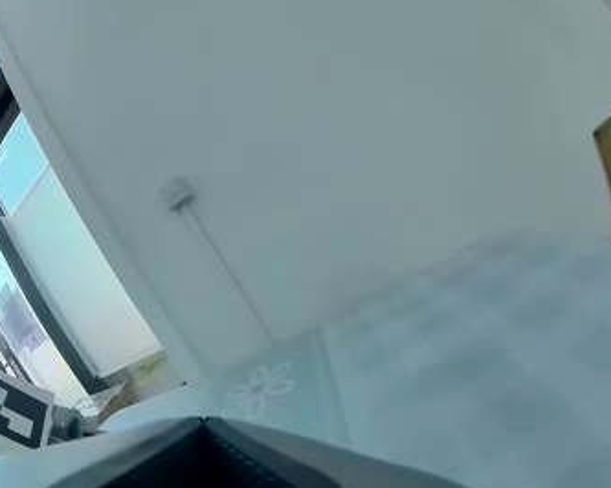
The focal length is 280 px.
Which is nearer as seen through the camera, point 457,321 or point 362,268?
point 457,321

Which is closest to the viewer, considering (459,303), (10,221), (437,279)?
(459,303)

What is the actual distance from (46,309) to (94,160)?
1.160 meters

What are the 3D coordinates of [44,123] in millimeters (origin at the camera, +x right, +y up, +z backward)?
(-957, 528, -743)

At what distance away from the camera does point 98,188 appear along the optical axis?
2.594ft

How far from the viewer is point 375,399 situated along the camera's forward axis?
12.27 inches

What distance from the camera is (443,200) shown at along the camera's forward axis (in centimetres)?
79.5

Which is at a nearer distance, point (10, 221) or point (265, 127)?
point (265, 127)

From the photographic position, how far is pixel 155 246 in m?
0.818

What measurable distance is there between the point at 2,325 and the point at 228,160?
217.3 centimetres

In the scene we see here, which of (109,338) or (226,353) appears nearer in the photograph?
(226,353)

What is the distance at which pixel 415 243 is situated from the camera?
81.0 centimetres

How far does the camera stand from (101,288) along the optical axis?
1.154 metres

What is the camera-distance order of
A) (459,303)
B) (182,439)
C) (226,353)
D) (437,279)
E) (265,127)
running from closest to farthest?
(182,439)
(459,303)
(437,279)
(265,127)
(226,353)

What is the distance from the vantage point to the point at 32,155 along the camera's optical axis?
1.065 meters

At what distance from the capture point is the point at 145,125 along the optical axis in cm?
76.9

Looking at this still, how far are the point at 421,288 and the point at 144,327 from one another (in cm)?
125.2

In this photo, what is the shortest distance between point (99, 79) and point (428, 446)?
1232 mm

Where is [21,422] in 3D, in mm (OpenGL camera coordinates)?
(-175, -115, -92)

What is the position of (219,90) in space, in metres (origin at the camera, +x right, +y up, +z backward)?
(-0.227, 0.461, -0.758)

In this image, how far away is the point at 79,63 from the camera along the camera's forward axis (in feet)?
2.383

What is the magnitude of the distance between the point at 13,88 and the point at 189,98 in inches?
35.68

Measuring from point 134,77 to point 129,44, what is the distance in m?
0.137
